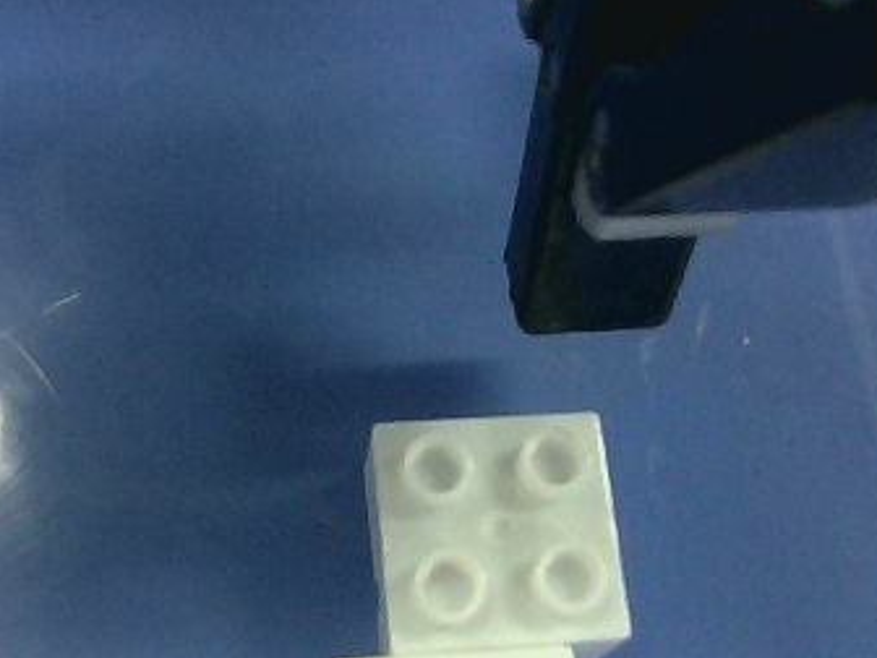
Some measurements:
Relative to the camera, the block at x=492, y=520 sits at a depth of 16.2 cm.
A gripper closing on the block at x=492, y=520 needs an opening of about 3.2 cm.
